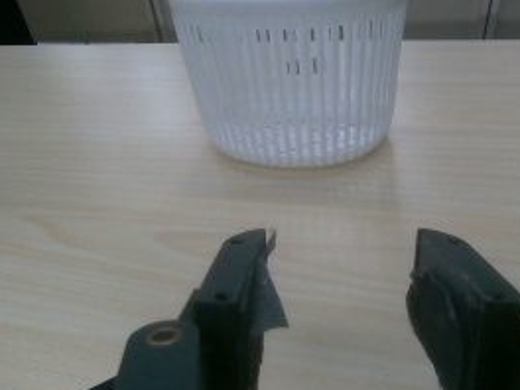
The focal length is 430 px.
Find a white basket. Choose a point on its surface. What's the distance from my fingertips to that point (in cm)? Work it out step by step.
Where the fingertips would meet: at (336, 259), depth ≈ 11.2 cm
White basket: at (292, 58), depth ≈ 26.2 cm
Ahead = object depth - fingertip depth = 26.2 - 11.2 = 15.0 cm
Right of the fingertips ≈ -1.5 cm
Down from the fingertips ≈ -11.4 cm
Distance = sqrt(ahead^2 + right^2 + down^2) = sqrt(15.0^2 + (-1.5)^2 + (-11.4)^2) = 18.9 cm
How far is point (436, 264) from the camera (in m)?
0.09
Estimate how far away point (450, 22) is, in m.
1.46
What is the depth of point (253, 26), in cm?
25.1
